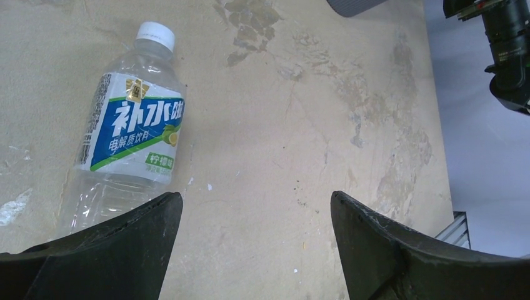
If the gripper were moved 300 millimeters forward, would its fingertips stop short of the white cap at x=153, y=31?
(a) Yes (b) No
b
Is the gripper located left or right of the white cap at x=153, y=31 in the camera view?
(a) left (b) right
b
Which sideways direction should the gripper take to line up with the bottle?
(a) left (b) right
a
